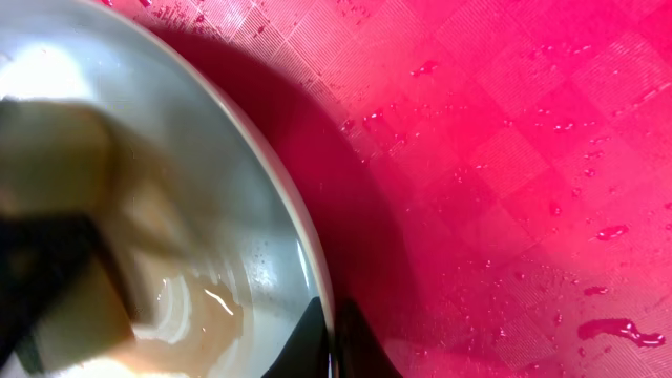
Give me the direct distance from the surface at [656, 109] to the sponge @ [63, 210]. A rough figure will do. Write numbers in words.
fifteen centimetres
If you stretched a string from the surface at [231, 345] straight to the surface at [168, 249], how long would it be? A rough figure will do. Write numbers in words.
four centimetres
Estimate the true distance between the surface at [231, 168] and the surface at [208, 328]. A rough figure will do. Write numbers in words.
six centimetres
